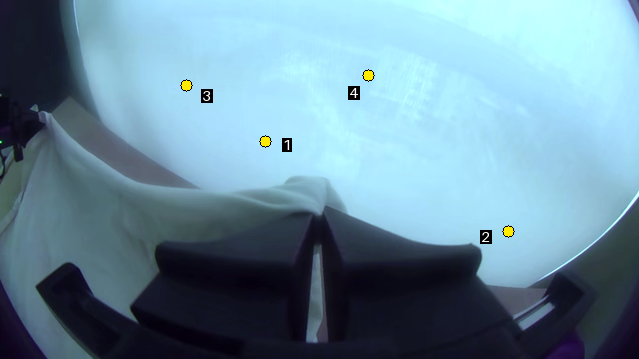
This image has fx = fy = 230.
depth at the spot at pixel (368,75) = 27.8 cm
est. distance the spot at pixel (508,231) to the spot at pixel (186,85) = 58.3 cm
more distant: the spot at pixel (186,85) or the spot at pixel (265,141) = The spot at pixel (186,85)
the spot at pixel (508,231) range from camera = 24.0 cm
